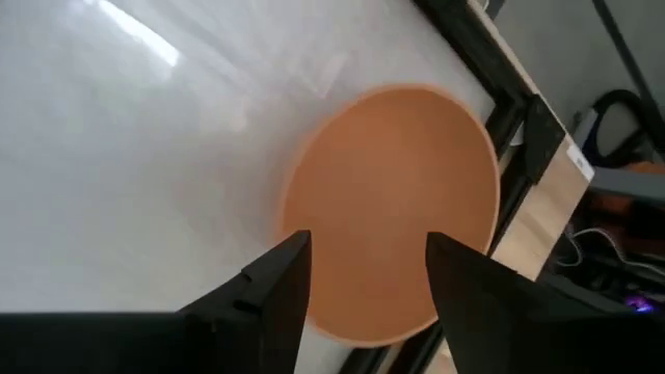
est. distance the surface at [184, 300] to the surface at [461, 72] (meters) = 0.301
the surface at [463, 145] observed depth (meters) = 0.229
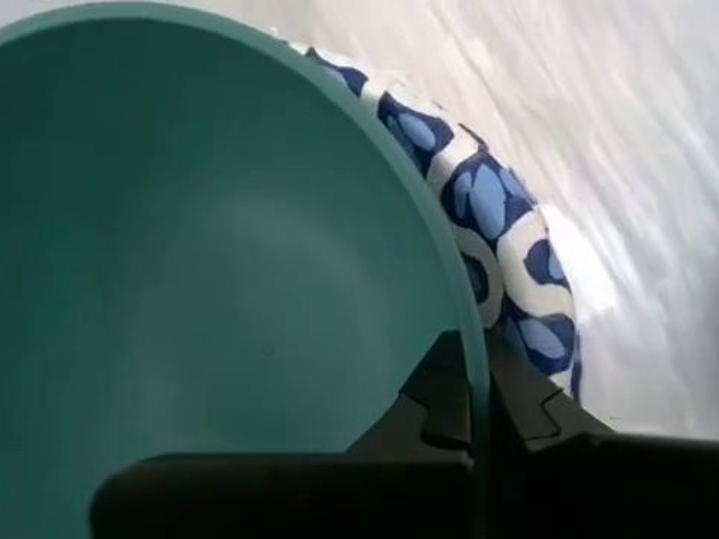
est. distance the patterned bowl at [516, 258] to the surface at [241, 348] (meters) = 0.087
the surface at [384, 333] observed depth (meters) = 0.132
